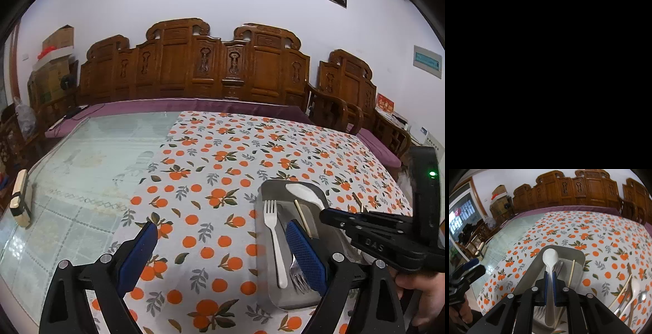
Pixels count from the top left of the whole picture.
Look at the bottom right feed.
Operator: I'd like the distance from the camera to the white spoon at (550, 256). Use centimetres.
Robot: 14.5 centimetres
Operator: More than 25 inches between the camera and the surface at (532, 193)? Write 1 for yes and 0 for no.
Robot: 1
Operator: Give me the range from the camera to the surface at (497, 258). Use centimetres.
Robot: 36.9 centimetres
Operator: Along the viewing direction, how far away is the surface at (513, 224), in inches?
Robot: 26.9 inches
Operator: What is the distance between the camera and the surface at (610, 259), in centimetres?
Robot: 19.1 centimetres
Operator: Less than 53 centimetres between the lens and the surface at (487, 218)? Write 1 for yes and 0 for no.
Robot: 0
